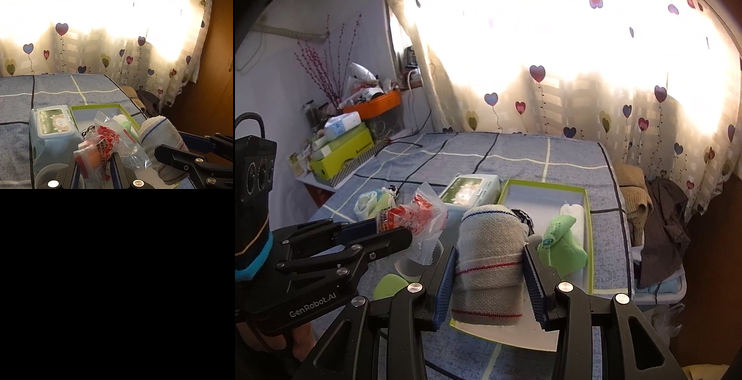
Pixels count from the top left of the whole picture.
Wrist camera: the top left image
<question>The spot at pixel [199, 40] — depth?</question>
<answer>About 31.5 inches.</answer>
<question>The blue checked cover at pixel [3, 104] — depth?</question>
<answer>About 13.0 inches.</answer>
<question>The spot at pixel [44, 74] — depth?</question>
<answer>About 21.9 inches.</answer>
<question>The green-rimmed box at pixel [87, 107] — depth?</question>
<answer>About 15.0 inches.</answer>
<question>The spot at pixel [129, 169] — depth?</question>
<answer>About 3.5 inches.</answer>
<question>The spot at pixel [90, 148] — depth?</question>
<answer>About 3.9 inches.</answer>
